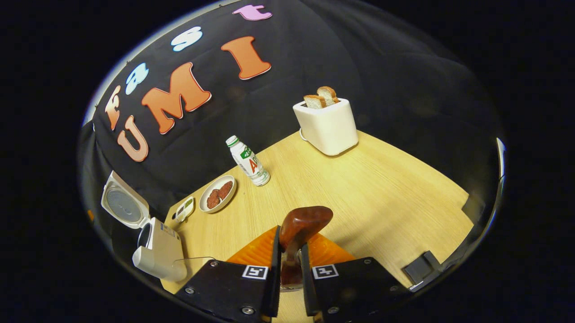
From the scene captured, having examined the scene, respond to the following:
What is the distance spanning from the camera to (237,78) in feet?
1.750

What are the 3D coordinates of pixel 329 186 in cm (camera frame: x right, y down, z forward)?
(9.8, 5.9, 32.8)

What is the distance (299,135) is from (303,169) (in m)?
0.271

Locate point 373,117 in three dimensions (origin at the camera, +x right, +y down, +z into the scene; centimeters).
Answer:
(49.5, -31.1, 69.2)

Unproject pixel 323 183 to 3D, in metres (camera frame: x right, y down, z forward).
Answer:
(0.086, 0.054, 0.345)

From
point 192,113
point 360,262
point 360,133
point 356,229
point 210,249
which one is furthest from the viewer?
point 192,113

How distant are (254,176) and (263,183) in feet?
0.136

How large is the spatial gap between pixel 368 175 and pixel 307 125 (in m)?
0.243

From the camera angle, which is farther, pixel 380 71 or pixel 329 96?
pixel 380 71

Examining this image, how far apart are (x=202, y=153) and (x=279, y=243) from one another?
74.1 centimetres

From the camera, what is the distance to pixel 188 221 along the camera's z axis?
0.474 metres

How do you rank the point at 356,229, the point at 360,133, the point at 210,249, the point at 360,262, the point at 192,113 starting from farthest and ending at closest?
1. the point at 192,113
2. the point at 360,133
3. the point at 210,249
4. the point at 356,229
5. the point at 360,262

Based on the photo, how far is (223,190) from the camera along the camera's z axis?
0.515 m

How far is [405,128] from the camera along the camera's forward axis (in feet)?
1.753

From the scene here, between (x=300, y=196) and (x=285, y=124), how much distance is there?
0.500 metres

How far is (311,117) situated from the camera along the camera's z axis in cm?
35.2

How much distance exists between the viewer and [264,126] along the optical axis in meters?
0.699

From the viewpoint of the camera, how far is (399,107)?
1.624 feet

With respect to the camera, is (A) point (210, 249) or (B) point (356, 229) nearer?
(B) point (356, 229)

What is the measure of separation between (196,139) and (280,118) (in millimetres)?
457

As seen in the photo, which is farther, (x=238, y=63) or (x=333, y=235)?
(x=238, y=63)

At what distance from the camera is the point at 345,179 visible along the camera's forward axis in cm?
32.1

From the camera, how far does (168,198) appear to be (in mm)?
749
